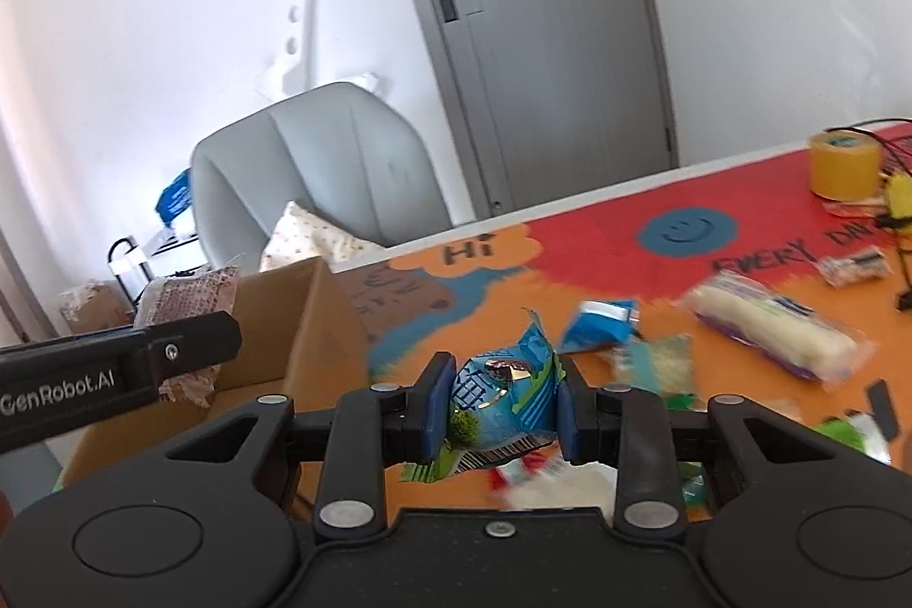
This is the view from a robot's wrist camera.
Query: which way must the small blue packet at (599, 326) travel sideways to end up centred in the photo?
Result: left
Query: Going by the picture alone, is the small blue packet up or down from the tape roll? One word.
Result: down
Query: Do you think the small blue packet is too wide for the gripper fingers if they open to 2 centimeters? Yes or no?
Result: yes
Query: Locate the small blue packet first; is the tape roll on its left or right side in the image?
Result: right
